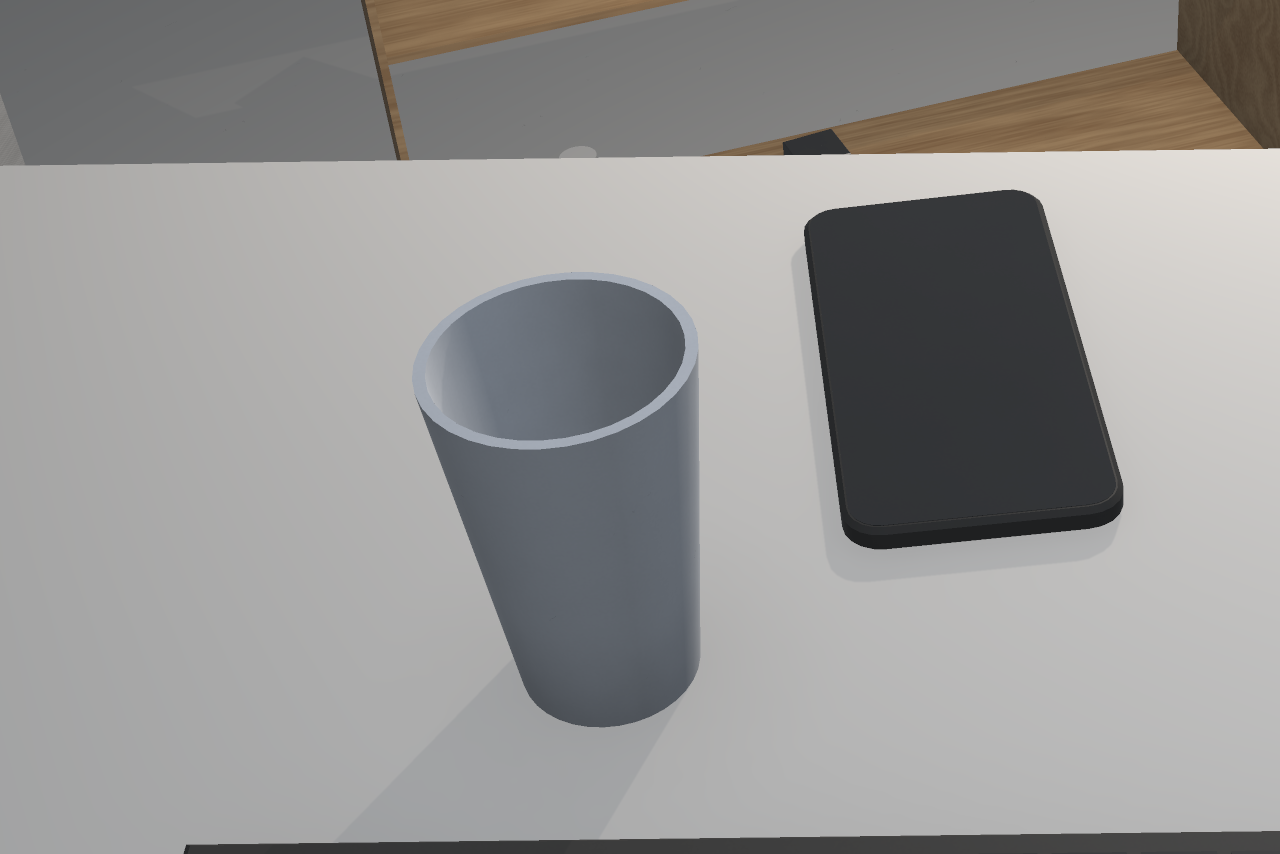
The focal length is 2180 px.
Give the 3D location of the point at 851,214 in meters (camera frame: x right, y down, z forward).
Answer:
(0.067, -0.067, 0.689)

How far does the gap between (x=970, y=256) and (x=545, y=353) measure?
0.184 metres

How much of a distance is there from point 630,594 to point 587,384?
0.188ft

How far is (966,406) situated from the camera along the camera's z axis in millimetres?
608

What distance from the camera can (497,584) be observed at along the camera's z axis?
0.518 meters

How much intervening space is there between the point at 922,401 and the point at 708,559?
79mm

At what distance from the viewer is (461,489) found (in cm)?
49.8

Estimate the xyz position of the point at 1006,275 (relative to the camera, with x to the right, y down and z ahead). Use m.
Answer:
(0.110, -0.045, 0.654)

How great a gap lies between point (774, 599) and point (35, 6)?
1.926 m

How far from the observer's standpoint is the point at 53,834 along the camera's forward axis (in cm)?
53.7

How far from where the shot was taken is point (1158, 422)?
1.988 ft

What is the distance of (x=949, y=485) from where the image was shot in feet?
1.915

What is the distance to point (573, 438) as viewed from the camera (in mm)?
474

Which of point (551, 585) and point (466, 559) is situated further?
point (466, 559)

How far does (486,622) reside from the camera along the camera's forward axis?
22.70 inches

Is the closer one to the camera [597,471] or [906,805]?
[597,471]

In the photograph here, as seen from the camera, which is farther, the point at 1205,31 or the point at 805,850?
the point at 1205,31
